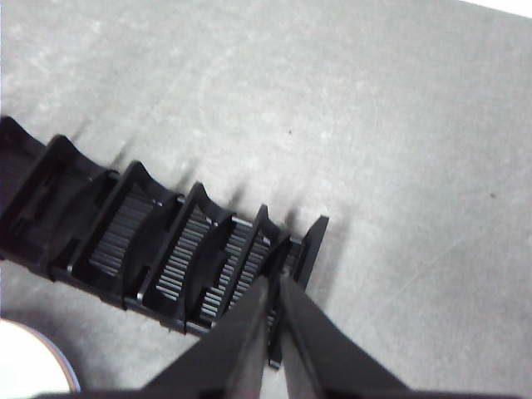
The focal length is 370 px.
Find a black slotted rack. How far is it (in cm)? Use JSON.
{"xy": [167, 255], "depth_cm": 29.5}
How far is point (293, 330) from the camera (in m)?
0.089
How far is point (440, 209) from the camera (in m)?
0.387
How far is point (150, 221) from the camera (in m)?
0.349
